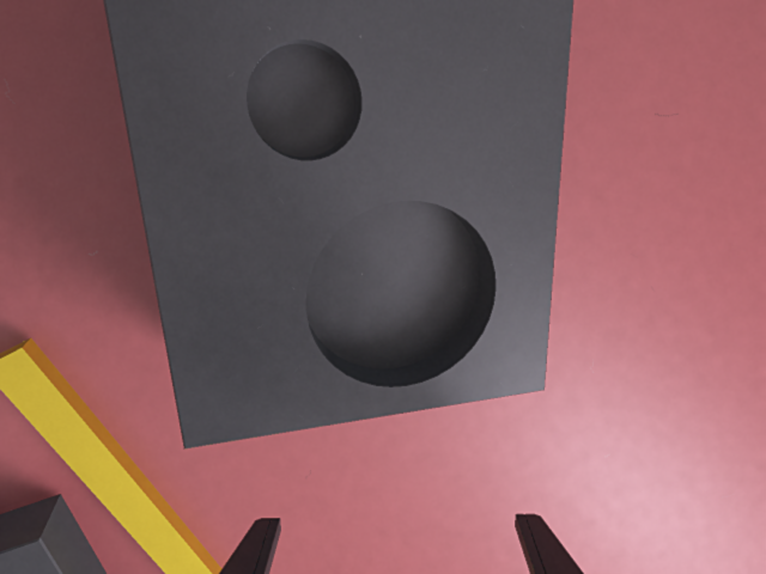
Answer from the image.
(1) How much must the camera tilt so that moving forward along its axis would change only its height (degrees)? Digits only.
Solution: 23
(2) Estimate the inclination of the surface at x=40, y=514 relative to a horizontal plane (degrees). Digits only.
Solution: 90
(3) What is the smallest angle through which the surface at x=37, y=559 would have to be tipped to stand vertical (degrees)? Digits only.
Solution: 90
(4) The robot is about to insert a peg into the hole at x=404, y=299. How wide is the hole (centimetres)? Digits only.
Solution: 4.6
